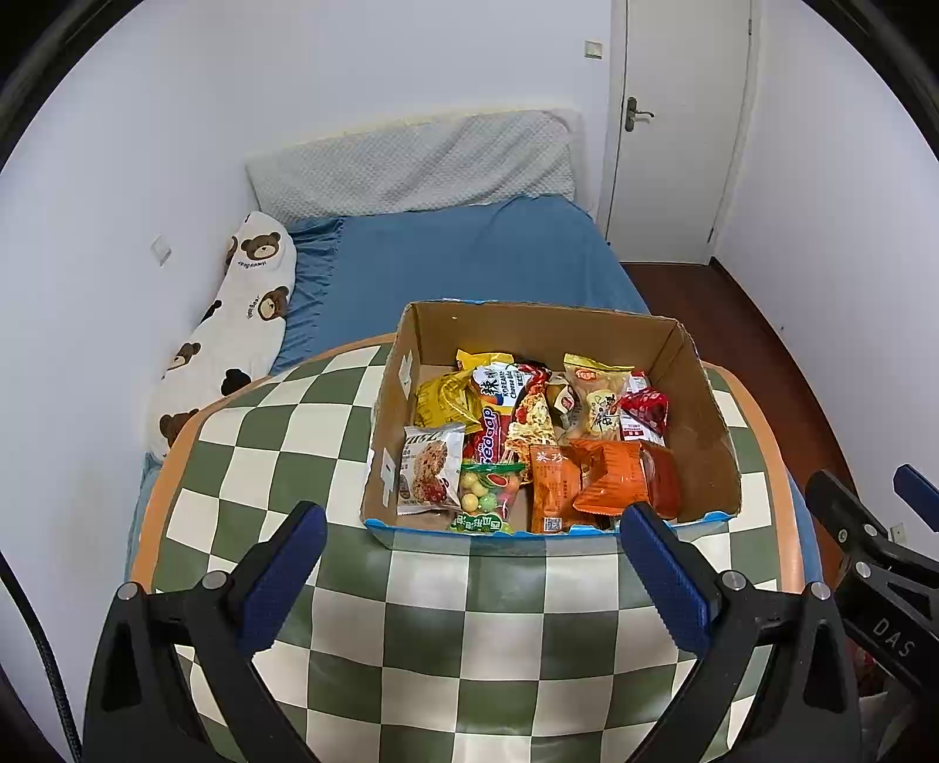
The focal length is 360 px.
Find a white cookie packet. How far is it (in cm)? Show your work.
Pixel: (430, 470)
Edge pixels: (428, 511), (433, 428)
Apparent span = √((433 − 428)² + (511 − 428)²) = 83 px
Physical span ≈ 8.1 cm
Depth = focal length × physical span / apparent span = 360 × 8.1 / 83 = 35.1 cm
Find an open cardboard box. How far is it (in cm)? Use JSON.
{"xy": [699, 423], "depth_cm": 34.4}
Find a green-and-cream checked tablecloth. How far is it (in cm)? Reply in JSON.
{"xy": [470, 634], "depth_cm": 29.3}
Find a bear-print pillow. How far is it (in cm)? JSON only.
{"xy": [235, 329], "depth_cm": 91.9}
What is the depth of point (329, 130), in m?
1.116
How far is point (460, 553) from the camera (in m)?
0.324
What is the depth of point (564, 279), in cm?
107.0
